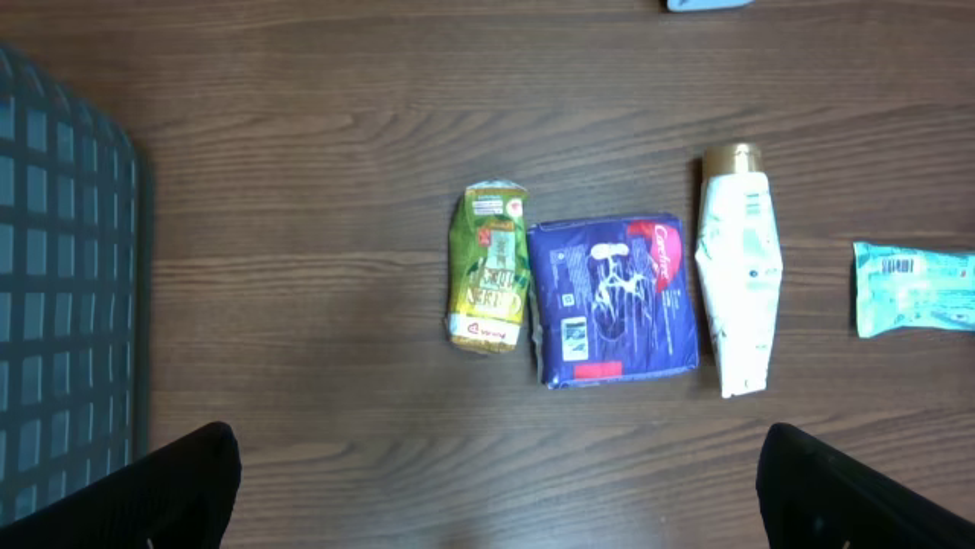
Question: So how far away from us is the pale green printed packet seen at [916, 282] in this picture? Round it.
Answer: The z-distance from the camera to the pale green printed packet seen at [916, 282] is 0.43 m.

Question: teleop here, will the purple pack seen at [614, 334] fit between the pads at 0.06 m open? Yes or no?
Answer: No.

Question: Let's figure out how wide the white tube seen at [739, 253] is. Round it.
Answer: The true width of the white tube seen at [739, 253] is 0.06 m.

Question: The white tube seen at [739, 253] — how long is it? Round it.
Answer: The longest visible dimension of the white tube seen at [739, 253] is 0.21 m.

